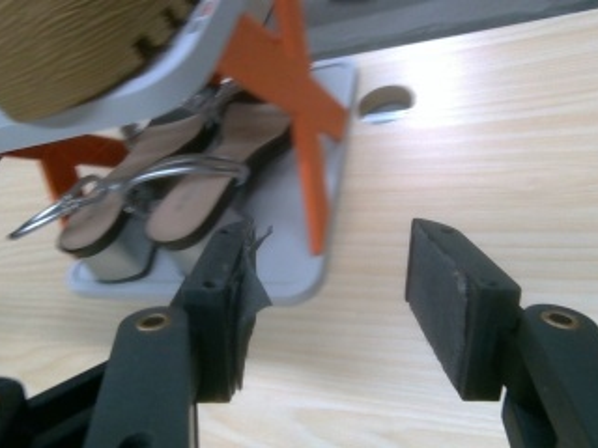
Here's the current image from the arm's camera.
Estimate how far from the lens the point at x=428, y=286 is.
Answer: Depth: 89 mm.
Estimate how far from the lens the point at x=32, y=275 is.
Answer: Depth: 391 mm.
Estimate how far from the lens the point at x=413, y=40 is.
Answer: Depth: 1489 mm.
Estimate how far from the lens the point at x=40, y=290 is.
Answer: Depth: 374 mm.
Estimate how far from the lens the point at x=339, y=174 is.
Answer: Depth: 322 mm.
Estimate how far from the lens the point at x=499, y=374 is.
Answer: Depth: 75 mm.
